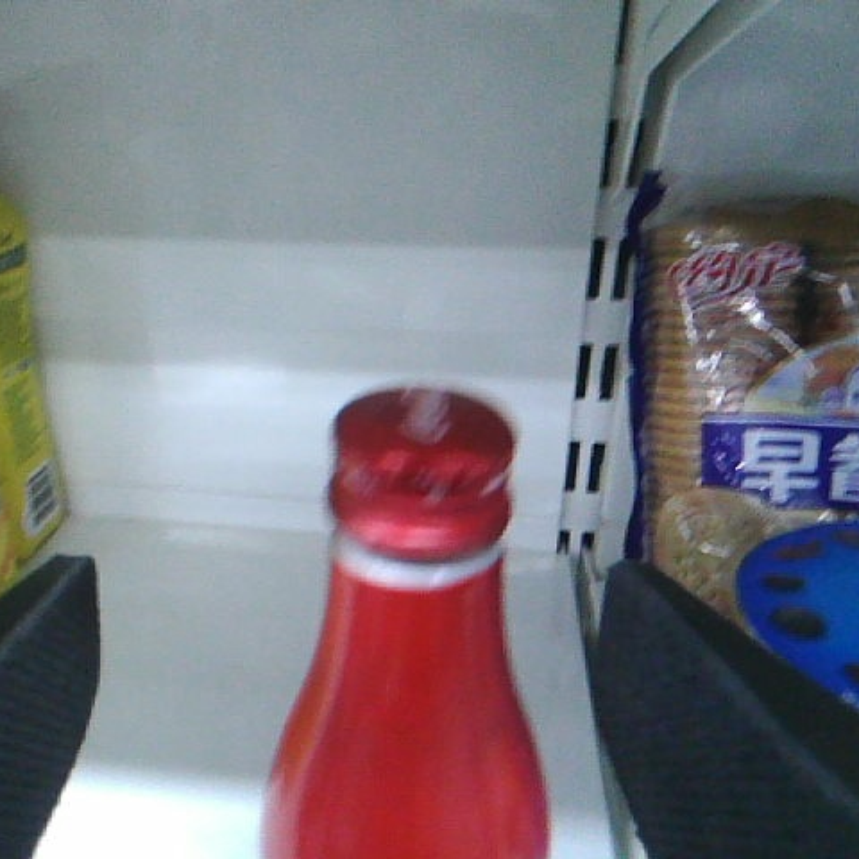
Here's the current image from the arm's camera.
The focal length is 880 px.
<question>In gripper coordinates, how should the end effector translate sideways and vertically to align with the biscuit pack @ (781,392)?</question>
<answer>15.2 cm to the right, 4.0 cm down</answer>
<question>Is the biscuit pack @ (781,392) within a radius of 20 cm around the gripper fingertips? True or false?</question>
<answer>false</answer>
